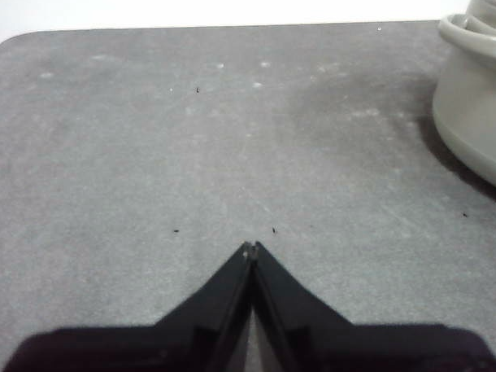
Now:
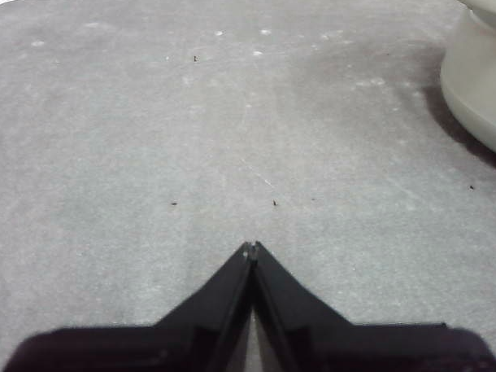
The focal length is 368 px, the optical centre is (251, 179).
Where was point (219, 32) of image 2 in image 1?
[221, 65]
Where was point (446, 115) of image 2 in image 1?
[439, 145]
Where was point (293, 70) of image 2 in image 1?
[292, 101]
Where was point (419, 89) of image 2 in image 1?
[412, 119]
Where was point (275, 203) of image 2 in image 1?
[274, 231]
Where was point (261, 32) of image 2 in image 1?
[261, 64]
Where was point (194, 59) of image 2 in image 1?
[197, 90]
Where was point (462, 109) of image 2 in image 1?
[453, 139]
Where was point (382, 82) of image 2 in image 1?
[377, 113]
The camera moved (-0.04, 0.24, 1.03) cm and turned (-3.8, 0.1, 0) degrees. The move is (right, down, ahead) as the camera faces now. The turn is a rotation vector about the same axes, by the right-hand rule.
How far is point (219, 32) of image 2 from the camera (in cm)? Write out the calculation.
In image 1: (221, 65)
Lens distortion: small
Corrected for the turn = (221, 65) rotated by (3.8, -0.1, 0) degrees = (220, 38)
Disparity in y = 38 - 32 = 6 px, too small to triangulate
Depth by eye ≈ 50.5 cm
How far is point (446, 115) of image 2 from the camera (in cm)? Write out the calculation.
In image 1: (439, 145)
Lens distortion: small
Corrected for the turn = (439, 145) rotated by (3.8, -0.1, 0) degrees = (440, 120)
Disparity in x = 440 - 446 = -6 px, too small to triangulate
Depth by eye ≈ 34.8 cm
